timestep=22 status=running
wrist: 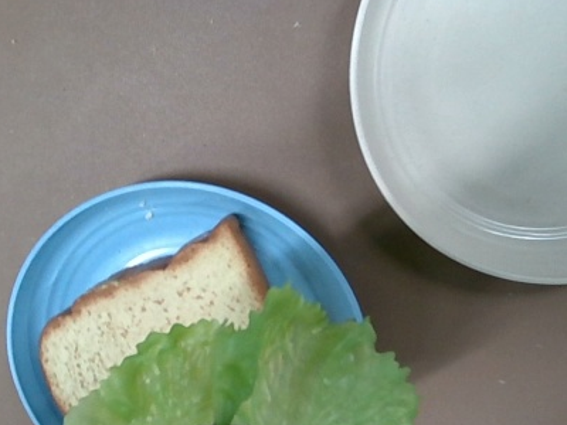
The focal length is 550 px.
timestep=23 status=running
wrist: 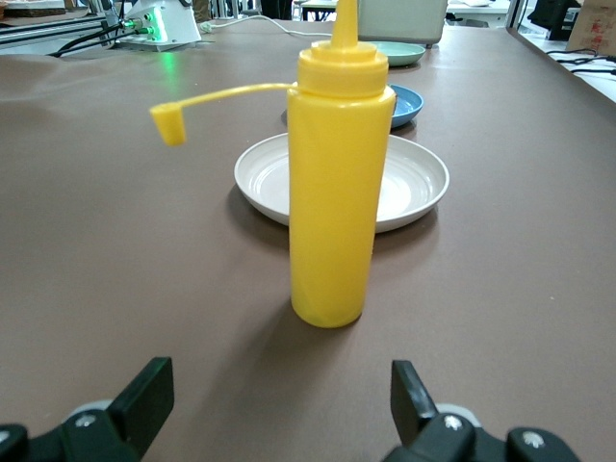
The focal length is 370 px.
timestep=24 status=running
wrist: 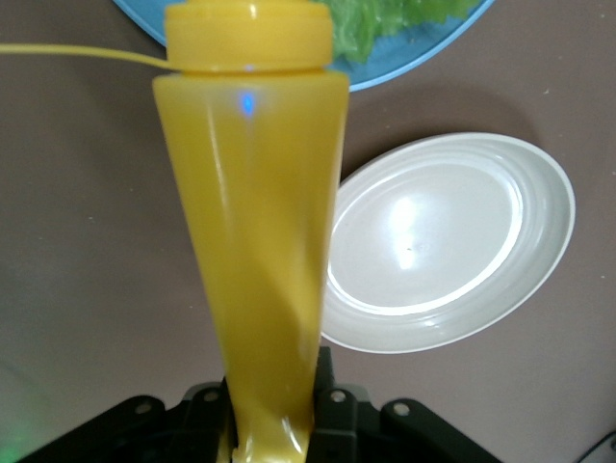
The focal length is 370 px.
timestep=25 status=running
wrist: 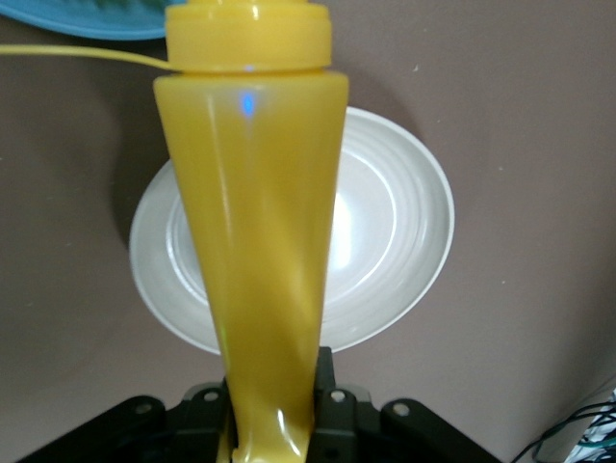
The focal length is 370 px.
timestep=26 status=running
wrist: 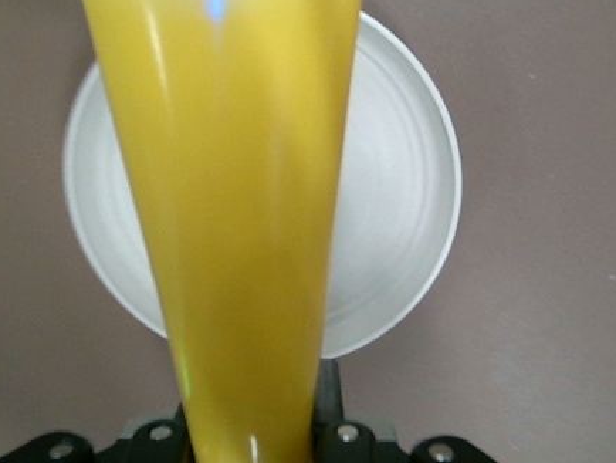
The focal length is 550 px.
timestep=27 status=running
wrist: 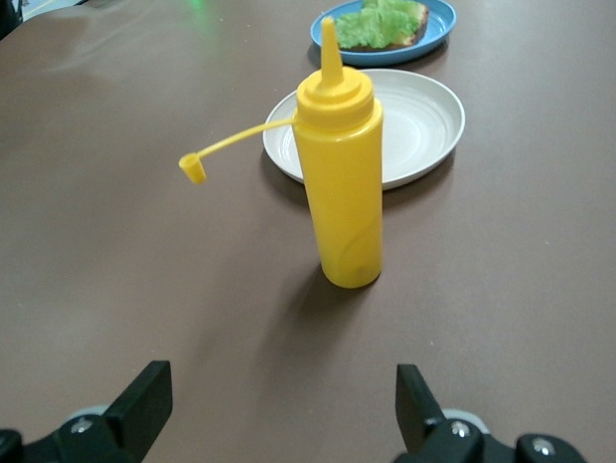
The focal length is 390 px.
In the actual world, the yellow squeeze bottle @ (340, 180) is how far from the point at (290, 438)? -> 15.2 cm
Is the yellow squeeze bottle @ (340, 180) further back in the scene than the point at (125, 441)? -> Yes
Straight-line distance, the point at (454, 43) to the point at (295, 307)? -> 43.6 cm
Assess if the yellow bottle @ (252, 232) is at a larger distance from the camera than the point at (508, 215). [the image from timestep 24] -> No
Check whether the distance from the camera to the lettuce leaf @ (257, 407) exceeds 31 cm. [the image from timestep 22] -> No
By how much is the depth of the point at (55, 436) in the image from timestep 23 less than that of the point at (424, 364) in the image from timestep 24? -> 29.0 cm
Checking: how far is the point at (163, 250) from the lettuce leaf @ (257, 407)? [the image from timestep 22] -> 15.9 cm
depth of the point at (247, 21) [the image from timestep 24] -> 6.1 cm
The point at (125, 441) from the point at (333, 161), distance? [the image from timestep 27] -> 14.7 cm
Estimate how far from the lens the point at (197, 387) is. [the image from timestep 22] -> 15.6 cm
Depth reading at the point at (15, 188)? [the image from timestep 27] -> 44.5 cm
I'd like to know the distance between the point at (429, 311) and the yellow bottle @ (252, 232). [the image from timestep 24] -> 28.2 cm
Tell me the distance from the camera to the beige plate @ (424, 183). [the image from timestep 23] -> 35.8 cm
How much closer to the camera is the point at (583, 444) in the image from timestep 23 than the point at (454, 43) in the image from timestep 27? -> 33.9 cm
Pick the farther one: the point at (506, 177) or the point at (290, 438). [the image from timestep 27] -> The point at (506, 177)
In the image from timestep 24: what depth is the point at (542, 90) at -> 22.1 cm
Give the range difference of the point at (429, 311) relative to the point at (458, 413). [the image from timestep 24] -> -15.5 cm
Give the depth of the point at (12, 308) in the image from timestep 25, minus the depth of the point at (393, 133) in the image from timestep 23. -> -24.8 cm
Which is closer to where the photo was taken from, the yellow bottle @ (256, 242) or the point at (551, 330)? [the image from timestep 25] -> The yellow bottle @ (256, 242)
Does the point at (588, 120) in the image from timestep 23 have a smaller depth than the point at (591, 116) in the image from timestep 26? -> No
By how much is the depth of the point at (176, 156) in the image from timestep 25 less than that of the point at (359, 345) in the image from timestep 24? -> 23.7 cm
